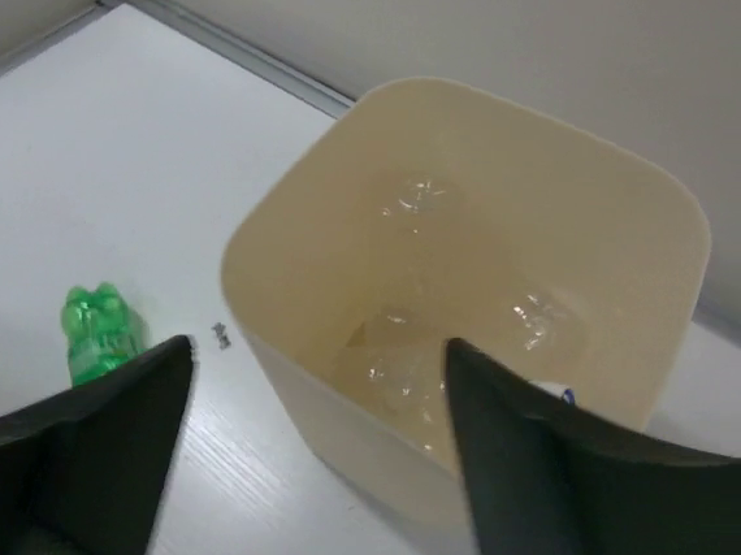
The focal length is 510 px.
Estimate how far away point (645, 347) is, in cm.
24.9
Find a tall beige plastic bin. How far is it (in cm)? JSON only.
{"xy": [450, 213], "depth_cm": 36.9}
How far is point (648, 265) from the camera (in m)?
0.28
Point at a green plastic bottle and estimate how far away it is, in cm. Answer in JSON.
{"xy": [100, 328], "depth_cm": 45.9}
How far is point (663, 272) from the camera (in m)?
0.27
